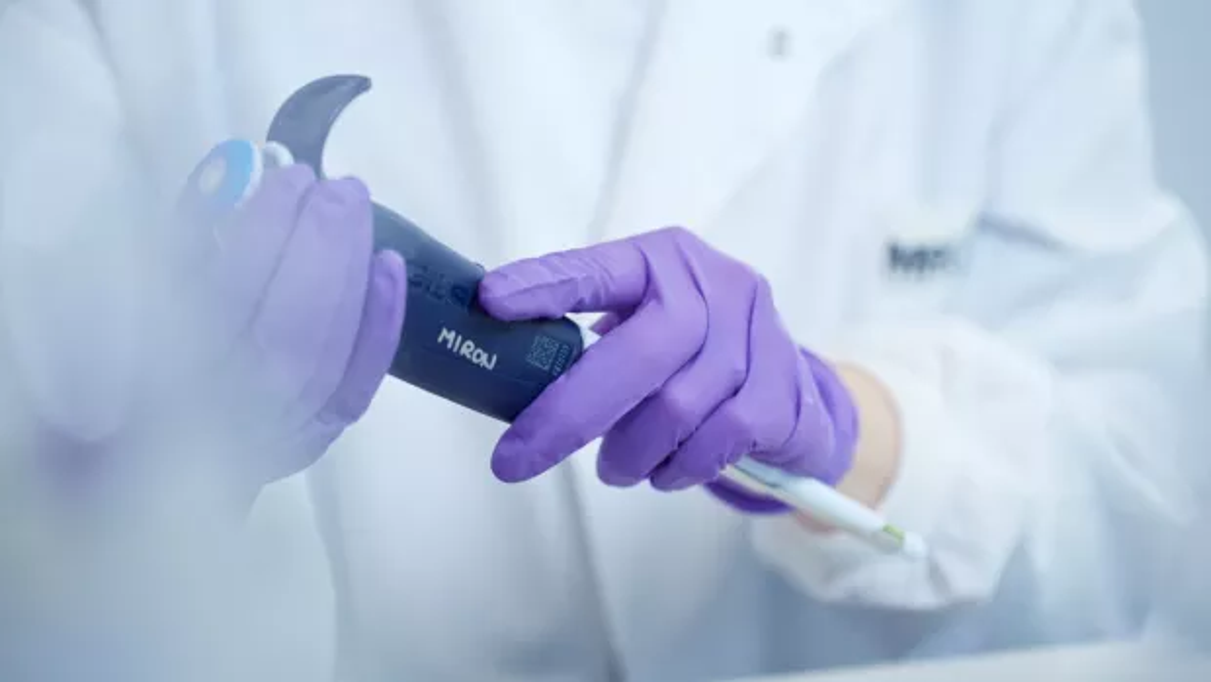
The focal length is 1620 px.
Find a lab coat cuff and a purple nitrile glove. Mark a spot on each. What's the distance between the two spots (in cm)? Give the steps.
Lab coat cuff: pixel (899, 507), depth ≈ 60.5 cm
Purple nitrile glove: pixel (670, 370), depth ≈ 49.5 cm
Difference across the image ≈ 10.4 cm
Depth difference = 60.5 - 49.5 = 11.0 cm
Distance = √(difference across the image² + depth difference²) = √(10.4² + 11.0²) = 15.1 cm
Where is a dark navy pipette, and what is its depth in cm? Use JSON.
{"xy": [461, 323], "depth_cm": 44.4}
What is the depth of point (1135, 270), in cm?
68.3
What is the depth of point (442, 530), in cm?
57.8
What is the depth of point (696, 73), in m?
0.590
